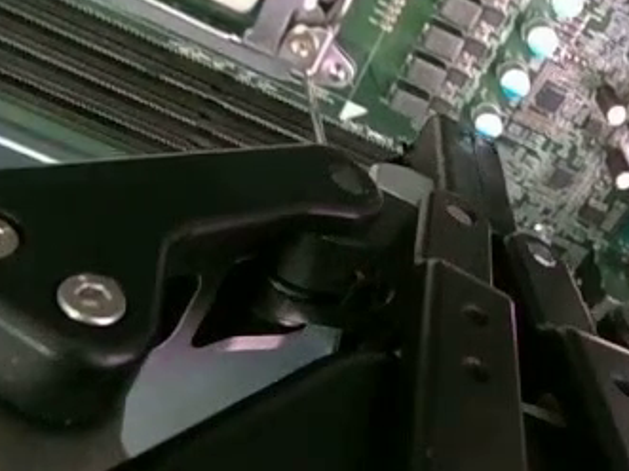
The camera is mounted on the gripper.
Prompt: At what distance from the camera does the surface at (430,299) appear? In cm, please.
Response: 9.3

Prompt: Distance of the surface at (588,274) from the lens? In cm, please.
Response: 23.8

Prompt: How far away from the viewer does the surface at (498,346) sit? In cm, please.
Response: 8.9

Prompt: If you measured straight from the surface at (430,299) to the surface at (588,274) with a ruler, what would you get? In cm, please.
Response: 16.4

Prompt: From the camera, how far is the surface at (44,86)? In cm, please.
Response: 23.4

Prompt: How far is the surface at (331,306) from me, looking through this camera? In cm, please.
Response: 11.4

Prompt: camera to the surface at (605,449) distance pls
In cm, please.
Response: 8.2

